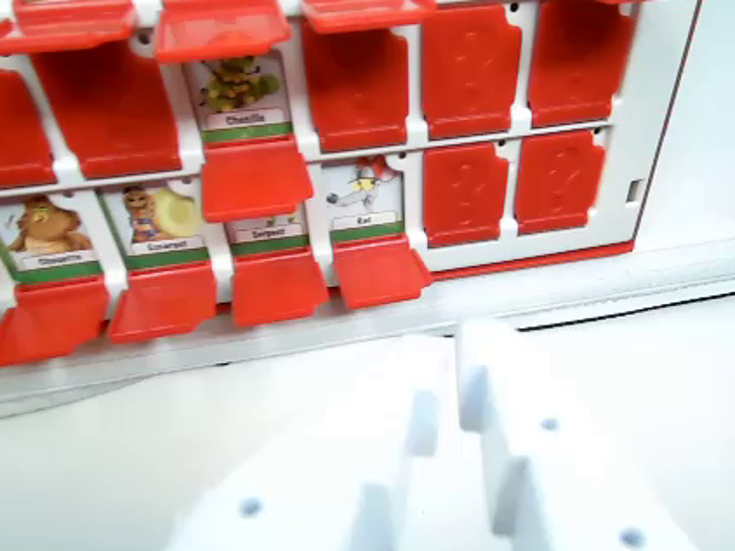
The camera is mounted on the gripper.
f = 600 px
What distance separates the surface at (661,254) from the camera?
Roughly 9.0 in.
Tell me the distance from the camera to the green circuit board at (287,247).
Not visible.
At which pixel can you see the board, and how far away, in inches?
(661,139), 7.5 in
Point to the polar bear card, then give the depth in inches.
Not in this picture.
